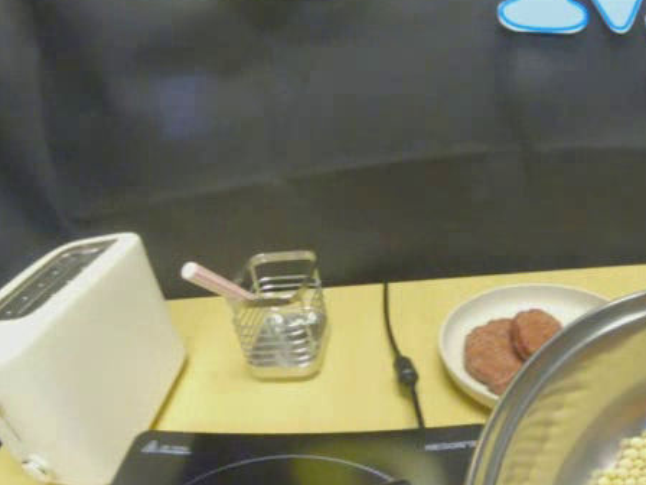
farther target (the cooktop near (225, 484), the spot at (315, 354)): The spot at (315, 354).
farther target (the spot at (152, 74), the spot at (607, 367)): The spot at (152, 74).
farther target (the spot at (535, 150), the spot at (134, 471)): The spot at (535, 150).
